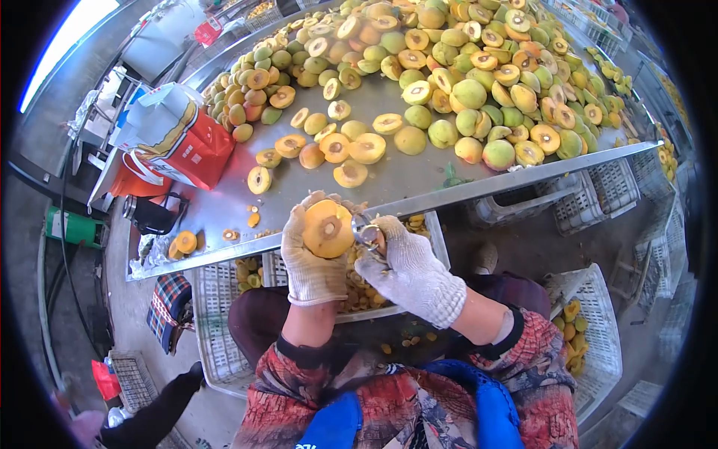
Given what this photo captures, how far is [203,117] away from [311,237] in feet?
1.426

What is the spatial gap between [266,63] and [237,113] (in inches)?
6.63

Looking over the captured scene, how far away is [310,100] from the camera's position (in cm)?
54.1

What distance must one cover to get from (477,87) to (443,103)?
90 millimetres

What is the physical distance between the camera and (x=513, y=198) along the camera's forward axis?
0.717 meters

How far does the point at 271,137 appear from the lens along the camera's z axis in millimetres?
535

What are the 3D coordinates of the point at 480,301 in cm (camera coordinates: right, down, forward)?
(13.9, 8.7, 21.3)

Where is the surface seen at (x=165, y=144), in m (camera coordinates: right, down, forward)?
(-0.415, -0.173, 0.356)

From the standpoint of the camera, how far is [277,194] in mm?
484

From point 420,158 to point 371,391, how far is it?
40.7cm

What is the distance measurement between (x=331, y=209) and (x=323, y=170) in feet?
0.760

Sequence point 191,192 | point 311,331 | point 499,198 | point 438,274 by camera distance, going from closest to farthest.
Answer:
point 438,274 < point 311,331 < point 191,192 < point 499,198

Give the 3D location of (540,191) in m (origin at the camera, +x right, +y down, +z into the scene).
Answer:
(0.693, -0.114, 0.633)

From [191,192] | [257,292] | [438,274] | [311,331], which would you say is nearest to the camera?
[438,274]

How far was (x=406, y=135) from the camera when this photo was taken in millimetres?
407

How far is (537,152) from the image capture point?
0.322 metres

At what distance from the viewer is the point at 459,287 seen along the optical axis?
21.8 cm

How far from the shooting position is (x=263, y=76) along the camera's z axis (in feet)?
1.597

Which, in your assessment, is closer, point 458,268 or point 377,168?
point 377,168

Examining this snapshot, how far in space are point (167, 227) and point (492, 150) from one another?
34.03 inches

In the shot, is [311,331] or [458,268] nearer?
[311,331]

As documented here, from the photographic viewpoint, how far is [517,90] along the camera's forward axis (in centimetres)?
30.5

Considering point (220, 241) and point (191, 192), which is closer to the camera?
point (220, 241)
